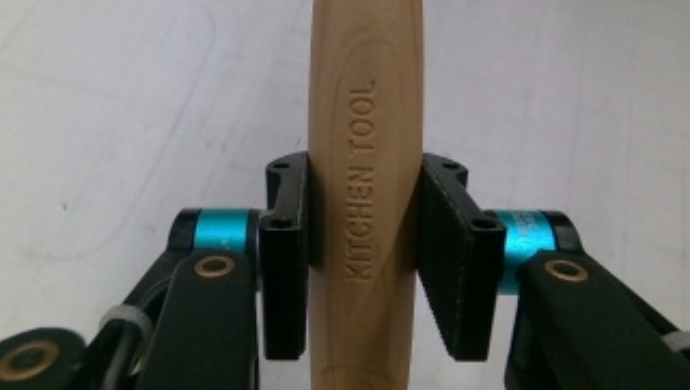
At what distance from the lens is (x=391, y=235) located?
82 millimetres

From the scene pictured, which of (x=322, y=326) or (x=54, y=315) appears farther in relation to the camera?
(x=54, y=315)

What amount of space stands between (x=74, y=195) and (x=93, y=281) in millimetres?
39

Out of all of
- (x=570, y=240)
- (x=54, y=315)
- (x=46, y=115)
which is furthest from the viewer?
(x=46, y=115)

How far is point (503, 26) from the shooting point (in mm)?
239

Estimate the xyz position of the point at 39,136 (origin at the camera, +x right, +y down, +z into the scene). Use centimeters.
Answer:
(-13.7, -2.6, 20.1)

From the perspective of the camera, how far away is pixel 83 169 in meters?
0.196

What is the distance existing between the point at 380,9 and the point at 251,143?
0.136 metres

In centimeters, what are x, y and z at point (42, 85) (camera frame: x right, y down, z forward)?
(-14.4, -5.2, 21.0)

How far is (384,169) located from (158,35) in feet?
0.624

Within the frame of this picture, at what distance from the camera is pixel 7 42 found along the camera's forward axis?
8.57 inches

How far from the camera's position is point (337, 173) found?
8.1cm

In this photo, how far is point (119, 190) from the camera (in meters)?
0.194

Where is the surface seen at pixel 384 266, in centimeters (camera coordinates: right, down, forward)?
(0.7, 1.2, 8.3)

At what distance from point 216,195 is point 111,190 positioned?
45mm

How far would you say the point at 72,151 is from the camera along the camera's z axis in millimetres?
199

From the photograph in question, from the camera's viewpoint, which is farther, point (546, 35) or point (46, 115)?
point (546, 35)

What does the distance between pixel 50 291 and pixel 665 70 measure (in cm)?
29.6

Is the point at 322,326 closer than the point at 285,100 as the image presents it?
Yes

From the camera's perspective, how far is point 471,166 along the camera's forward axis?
0.686 feet

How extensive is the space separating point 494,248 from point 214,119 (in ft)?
0.547

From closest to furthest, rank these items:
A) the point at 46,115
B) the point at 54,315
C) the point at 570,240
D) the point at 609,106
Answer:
1. the point at 570,240
2. the point at 54,315
3. the point at 46,115
4. the point at 609,106

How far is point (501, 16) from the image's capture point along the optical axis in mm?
241
